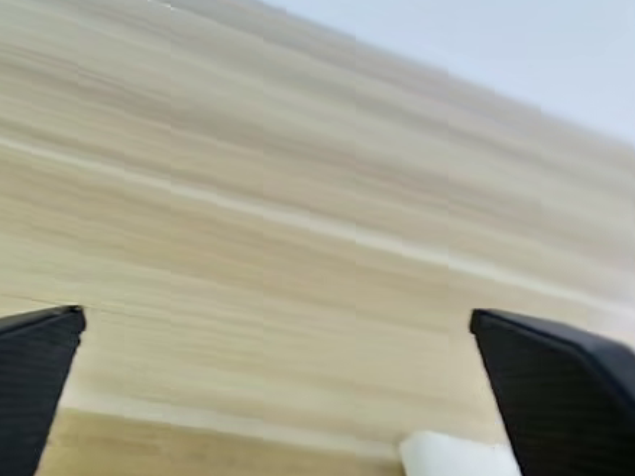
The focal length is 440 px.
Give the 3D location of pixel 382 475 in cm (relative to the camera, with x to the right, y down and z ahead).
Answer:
(2.1, 7.8, 14.2)

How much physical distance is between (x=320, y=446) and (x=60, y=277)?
10.7cm

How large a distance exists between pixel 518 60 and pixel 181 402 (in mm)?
569

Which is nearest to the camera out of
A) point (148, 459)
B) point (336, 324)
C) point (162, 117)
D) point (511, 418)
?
point (511, 418)

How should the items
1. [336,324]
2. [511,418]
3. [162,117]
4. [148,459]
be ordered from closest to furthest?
1. [511,418]
2. [148,459]
3. [336,324]
4. [162,117]

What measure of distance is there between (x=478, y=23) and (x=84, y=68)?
43.4cm

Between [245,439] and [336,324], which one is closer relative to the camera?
[245,439]

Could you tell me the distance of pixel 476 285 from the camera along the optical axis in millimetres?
255

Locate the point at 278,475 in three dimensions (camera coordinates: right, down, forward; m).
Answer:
(-0.012, 0.072, 0.127)

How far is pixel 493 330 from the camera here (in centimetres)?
9.0

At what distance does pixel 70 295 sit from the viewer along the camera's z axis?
0.466 ft

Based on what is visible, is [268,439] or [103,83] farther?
[103,83]

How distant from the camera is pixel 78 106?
0.761ft

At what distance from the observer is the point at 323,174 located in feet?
0.941

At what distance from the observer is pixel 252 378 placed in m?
0.150

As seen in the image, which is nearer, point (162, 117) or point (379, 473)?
point (379, 473)

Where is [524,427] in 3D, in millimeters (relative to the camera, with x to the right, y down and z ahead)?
(36, 34, 79)

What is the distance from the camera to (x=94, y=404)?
0.120 metres

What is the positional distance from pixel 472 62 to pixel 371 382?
491 mm

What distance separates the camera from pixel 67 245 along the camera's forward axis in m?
0.157

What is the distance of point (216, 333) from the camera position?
6.22 inches

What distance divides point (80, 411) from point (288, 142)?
0.736 feet

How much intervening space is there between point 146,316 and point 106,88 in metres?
0.170
